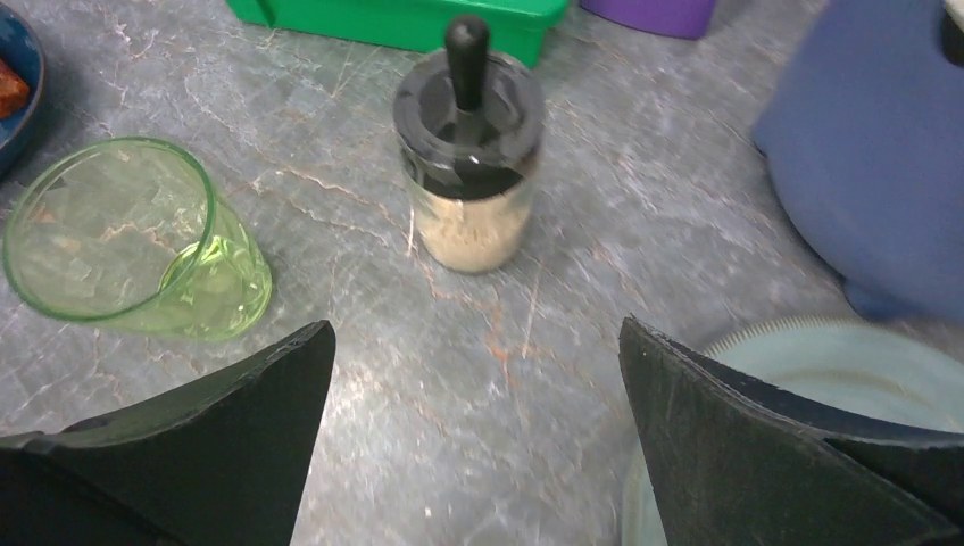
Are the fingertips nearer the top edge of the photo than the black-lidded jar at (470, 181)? No.
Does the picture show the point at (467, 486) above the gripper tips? No.
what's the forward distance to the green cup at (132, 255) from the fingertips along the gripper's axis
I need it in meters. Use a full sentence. Along where the gripper points, the separation between its tips and the green cup at (132, 255) is 0.084 meters.
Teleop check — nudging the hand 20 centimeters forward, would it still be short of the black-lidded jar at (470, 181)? no
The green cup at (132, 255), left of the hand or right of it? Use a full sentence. For alignment with the green cup at (132, 255), the direction of travel is left.
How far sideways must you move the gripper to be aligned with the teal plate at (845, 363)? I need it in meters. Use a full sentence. To be in line with the teal plate at (845, 363), the fingertips should slide 0.191 meters to the right.
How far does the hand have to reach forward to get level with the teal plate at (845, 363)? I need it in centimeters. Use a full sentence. In the gripper's forward direction, the gap from the tips to the teal plate at (845, 363) measures 4.2 centimeters.
